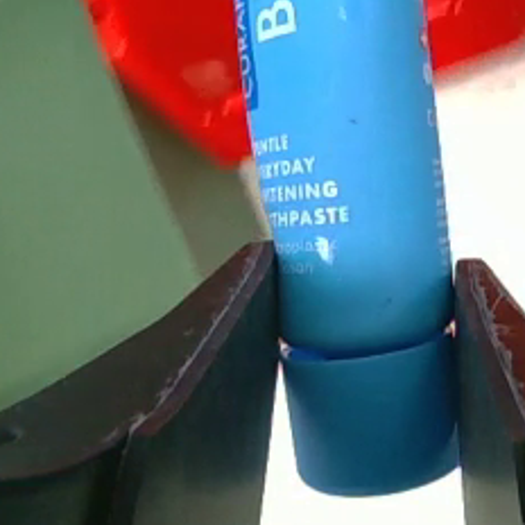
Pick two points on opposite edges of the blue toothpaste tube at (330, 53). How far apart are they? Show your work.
Actual size: about 3.1 cm
Edge pixels: (240, 64), (427, 42)
Size in the image = sqrt((427 - 240)^2 + (64 - 42)^2) = 188 px
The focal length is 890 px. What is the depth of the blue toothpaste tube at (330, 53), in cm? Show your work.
Depth = focal length * actual size / size in the image = 890 * 3.1 / 188 = 14.7 cm
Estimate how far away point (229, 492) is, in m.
0.10
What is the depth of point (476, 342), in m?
0.10
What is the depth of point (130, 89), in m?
0.31
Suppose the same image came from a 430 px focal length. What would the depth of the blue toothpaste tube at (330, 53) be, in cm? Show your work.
Depth = focal length * actual size / size in the image = 430 * 3.1 / 188 = 7.1 cm
